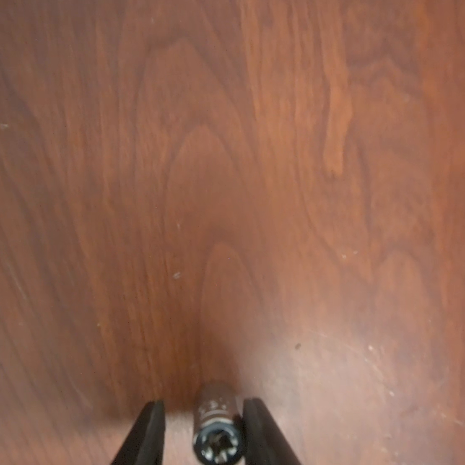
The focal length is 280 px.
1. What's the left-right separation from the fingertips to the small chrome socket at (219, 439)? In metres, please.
Right: 0.004 meters.
